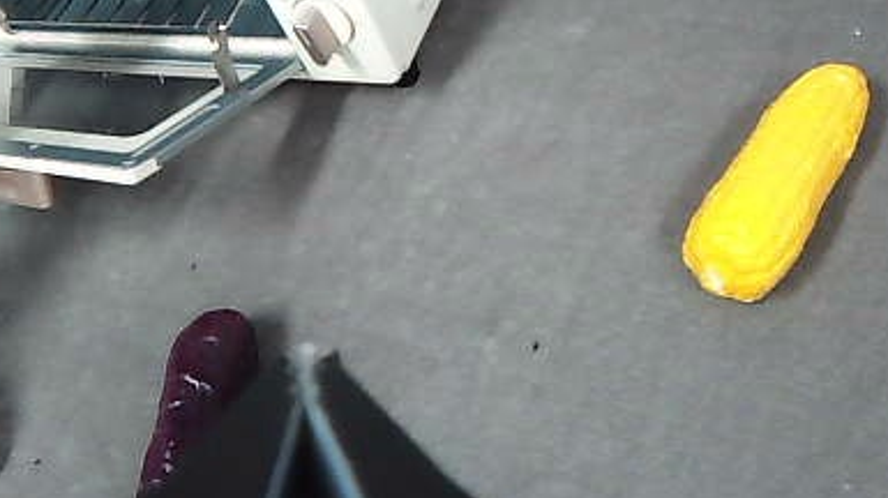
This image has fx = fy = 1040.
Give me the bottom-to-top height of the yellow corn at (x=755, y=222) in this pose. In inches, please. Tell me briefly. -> Its top is 1.6 in up.
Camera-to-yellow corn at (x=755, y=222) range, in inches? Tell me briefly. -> Around 17.6 in.
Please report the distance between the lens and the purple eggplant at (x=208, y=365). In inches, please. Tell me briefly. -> Somewhere near 20.2 in.
